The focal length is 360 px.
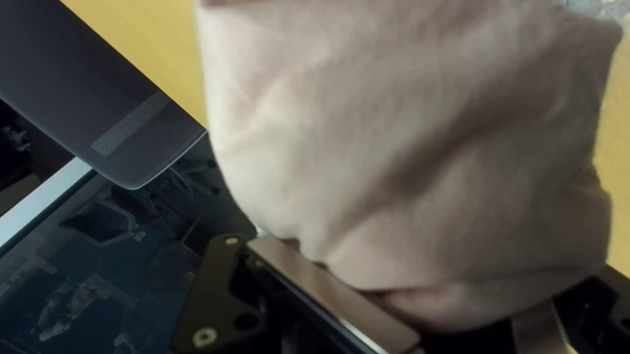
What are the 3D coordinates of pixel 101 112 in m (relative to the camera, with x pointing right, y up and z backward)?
(-0.420, 0.130, -0.704)

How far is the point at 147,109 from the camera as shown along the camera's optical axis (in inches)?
28.59

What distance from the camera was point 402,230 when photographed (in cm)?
8.8

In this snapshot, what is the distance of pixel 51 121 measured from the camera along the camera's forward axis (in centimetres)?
68.2

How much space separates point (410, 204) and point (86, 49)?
0.796m

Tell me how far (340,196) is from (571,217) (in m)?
0.056

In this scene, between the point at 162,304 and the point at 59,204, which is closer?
the point at 59,204

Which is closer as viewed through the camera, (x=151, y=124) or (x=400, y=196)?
(x=400, y=196)

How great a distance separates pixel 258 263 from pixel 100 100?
0.744 metres

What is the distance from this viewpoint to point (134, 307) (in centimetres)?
299.4

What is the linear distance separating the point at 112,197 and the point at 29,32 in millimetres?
2542

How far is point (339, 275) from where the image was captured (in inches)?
3.78

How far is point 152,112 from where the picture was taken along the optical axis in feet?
2.391

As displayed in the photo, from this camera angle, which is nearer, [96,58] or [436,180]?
[436,180]

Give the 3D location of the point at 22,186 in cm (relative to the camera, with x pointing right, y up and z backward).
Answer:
(-395.9, -9.4, -486.6)

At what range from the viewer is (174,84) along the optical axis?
648 millimetres

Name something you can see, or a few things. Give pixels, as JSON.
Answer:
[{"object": "peach shirt", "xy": [403, 148]}]

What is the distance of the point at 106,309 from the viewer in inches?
112.93
